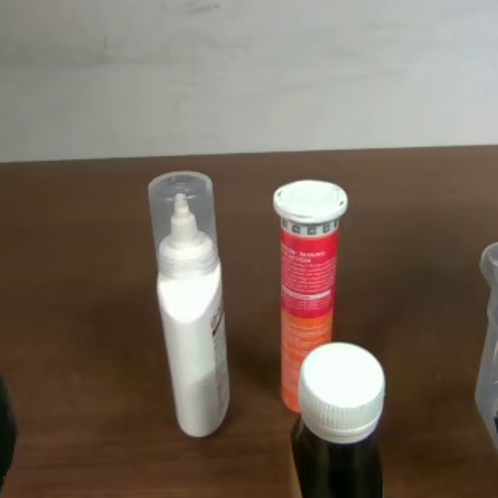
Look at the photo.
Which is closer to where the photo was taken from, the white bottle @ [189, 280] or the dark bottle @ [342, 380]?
The dark bottle
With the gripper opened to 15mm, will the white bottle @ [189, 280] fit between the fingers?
Nope
